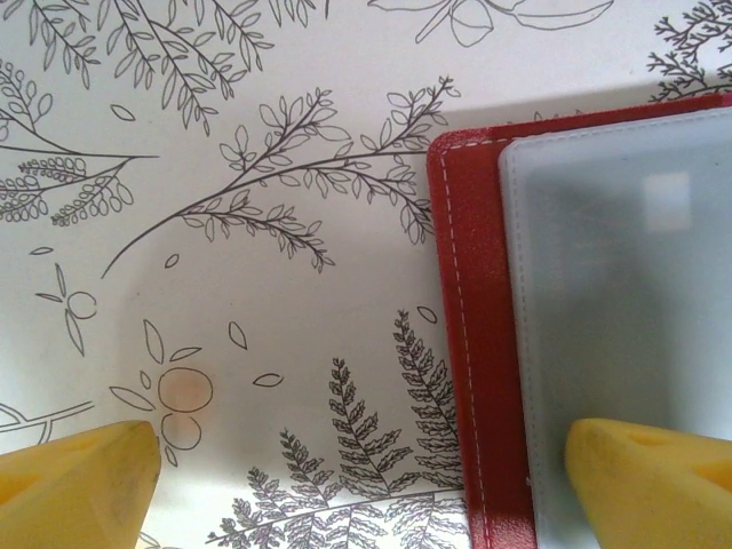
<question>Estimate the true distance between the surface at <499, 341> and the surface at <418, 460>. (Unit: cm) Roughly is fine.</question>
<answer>3cm</answer>
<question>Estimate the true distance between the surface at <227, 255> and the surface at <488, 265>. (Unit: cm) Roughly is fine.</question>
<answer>6cm</answer>
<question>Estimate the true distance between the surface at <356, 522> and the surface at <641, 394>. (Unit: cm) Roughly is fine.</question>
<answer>7cm</answer>
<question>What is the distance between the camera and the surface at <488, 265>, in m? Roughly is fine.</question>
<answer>0.09m</answer>
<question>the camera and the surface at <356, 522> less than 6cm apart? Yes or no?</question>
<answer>no</answer>
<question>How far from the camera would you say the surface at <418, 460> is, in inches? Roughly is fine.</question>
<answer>4in</answer>
